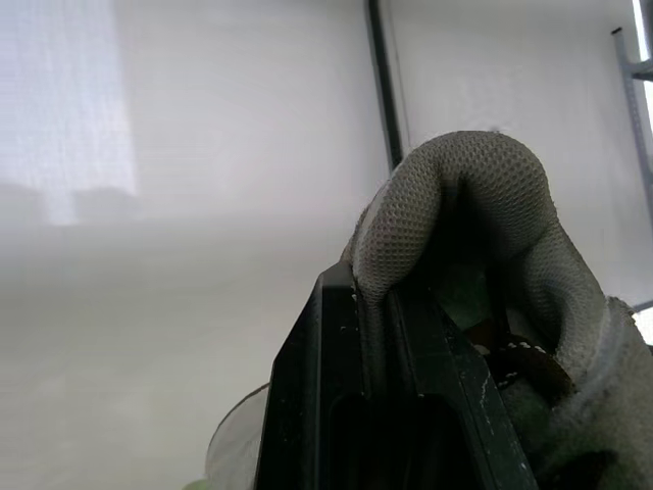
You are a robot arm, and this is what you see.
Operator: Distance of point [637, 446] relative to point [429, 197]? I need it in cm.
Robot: About 5.5cm.
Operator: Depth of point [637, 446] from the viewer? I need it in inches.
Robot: About 2.6in.
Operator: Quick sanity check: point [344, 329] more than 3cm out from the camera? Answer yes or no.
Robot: Yes.
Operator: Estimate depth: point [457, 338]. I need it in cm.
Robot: About 6.6cm.
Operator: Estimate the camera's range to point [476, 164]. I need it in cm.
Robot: About 7.2cm.
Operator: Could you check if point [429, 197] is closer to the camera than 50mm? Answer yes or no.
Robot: No.
